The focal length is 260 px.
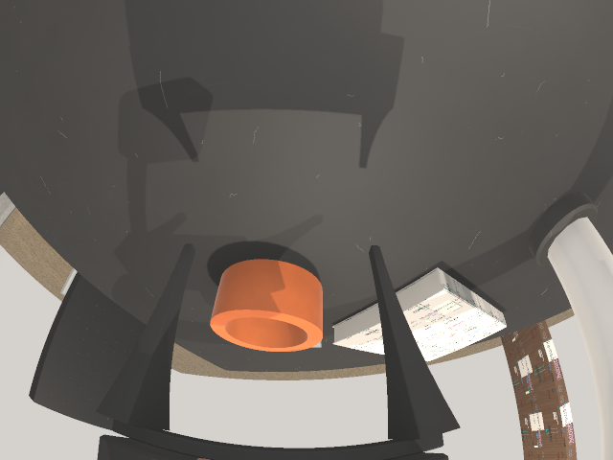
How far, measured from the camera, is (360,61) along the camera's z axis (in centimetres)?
10.5

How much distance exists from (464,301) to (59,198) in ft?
1.365

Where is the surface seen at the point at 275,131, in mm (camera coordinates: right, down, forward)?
(-17, -54, 135)

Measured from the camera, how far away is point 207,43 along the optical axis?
0.097 meters

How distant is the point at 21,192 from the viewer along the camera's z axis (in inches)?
6.22

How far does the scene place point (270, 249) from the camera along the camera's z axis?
206 millimetres

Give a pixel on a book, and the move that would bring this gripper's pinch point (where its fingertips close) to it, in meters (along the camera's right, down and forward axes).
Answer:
(429,317), offset (0.146, 0.085, 0.114)

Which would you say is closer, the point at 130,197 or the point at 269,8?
the point at 269,8

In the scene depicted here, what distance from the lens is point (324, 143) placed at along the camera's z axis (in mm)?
139

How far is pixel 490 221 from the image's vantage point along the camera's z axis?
0.176 metres

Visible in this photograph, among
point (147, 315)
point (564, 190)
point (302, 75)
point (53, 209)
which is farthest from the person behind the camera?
point (147, 315)

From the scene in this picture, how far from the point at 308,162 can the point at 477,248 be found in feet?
0.569

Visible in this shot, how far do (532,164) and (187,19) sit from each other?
0.769ft

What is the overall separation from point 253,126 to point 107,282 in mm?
304

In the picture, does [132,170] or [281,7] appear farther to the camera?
[132,170]

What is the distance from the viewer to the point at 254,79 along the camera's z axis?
11.3 cm

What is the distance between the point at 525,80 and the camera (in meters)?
0.094

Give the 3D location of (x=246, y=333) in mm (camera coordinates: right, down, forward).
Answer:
(-62, 106, 247)
